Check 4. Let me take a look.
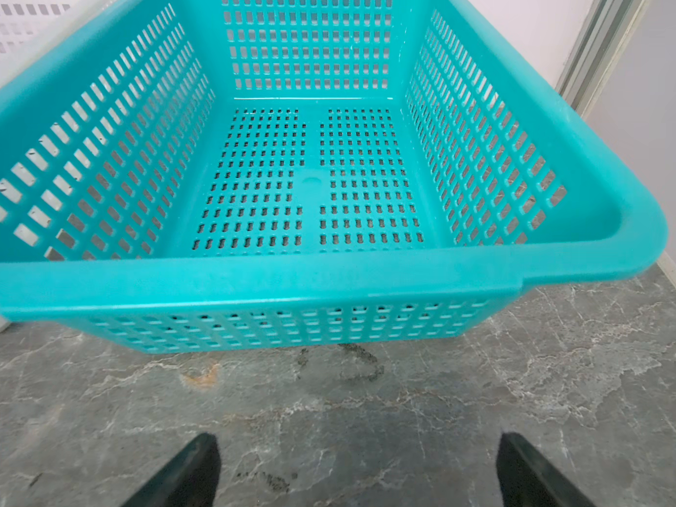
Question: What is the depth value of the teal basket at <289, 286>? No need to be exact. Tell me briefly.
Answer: Roughly 9 centimetres.

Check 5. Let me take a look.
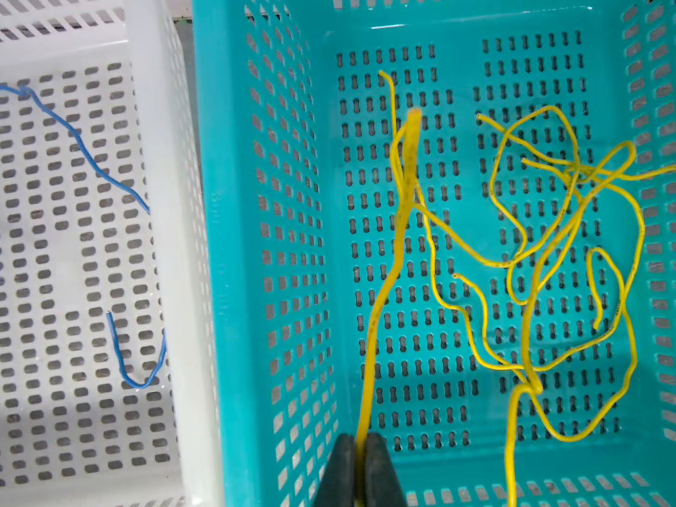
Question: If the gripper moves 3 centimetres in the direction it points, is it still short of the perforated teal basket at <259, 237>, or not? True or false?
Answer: true

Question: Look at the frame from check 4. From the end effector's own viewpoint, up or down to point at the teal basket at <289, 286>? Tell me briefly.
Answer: Go up to aim at the teal basket at <289, 286>.

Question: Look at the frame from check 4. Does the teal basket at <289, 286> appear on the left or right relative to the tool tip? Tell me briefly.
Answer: For the teal basket at <289, 286>, it's left.

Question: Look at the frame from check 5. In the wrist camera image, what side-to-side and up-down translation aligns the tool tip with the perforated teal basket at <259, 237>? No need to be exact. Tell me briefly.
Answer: 4 centimetres left and 4 centimetres up in the gripper frame.

